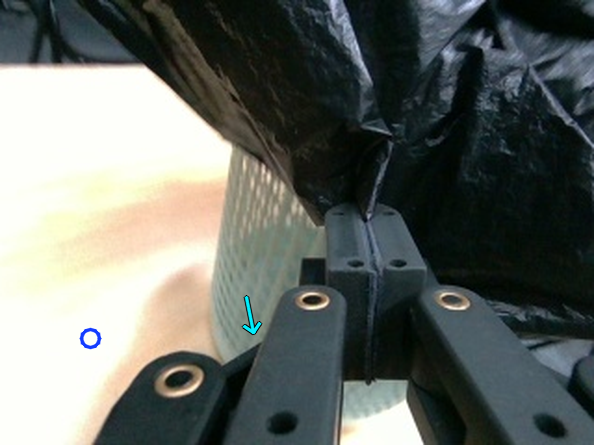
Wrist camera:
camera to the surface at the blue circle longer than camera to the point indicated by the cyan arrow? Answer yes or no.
yes
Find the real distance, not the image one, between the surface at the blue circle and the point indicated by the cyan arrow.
My estimate is 12.2 centimetres.
